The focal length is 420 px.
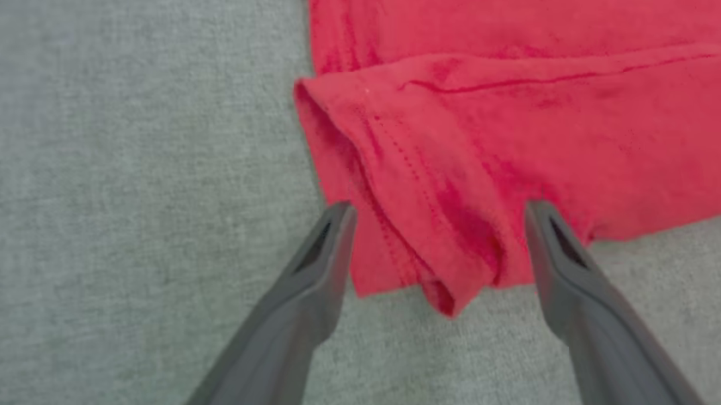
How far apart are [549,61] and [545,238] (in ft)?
0.310

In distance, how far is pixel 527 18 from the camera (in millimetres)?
155

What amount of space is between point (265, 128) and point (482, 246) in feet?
0.251

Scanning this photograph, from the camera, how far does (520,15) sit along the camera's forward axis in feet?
0.507

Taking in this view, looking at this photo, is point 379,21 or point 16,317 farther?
point 379,21

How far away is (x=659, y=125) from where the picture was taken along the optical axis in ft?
0.488

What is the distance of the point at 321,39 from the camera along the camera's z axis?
14.1 cm

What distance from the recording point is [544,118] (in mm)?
143

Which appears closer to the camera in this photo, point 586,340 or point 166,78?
point 586,340

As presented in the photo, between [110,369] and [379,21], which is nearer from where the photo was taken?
[110,369]

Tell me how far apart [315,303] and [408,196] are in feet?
0.180

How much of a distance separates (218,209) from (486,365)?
9.1 cm

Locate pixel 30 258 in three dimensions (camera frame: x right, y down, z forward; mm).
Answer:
(-84, 14, 122)

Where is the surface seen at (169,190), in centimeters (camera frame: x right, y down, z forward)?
(-5.3, -0.4, 12.9)

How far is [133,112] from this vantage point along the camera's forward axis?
13.2 cm

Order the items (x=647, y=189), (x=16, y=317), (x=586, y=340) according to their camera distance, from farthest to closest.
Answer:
(x=647, y=189)
(x=16, y=317)
(x=586, y=340)

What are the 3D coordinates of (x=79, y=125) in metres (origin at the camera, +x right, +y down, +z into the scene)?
(-0.080, -0.022, 0.130)

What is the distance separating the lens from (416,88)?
5.31 inches

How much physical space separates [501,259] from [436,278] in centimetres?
2.1

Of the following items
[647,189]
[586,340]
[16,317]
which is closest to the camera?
[586,340]

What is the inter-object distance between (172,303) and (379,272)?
0.055 meters

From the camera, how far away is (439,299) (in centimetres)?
13.0

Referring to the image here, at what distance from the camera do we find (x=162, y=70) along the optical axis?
0.448ft
